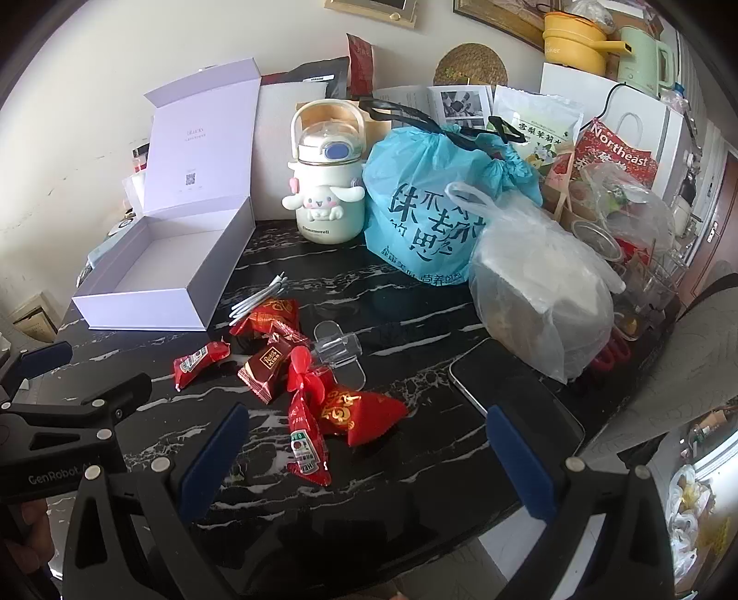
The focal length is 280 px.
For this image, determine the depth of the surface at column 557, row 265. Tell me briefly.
20.5 cm.
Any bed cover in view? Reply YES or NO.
NO
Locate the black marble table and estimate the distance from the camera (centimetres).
column 415, row 323, 29.2 cm
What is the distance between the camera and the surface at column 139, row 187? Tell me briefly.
Maybe 36.4 cm.
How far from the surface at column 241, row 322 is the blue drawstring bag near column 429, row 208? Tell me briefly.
My estimate is 21.0 cm.
